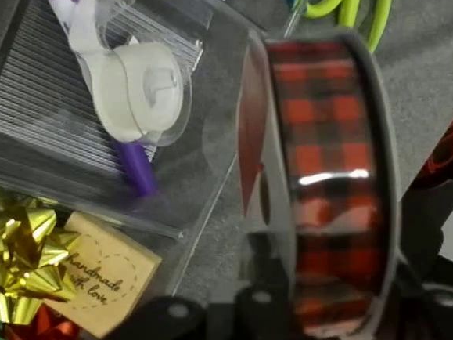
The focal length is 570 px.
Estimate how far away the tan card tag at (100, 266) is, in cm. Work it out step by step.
Actual size ~ 5.1 cm
Edges: (69, 319), (120, 232)
Size in the image = sqrt((120 - 69)**2 + (319 - 232)**2) = 101 px
Depth = focal length * actual size / size in the image = 570 * 5.1 / 101 = 28.8 cm
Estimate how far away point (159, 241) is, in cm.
30.9
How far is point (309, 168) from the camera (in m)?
0.133
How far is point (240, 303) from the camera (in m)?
0.125
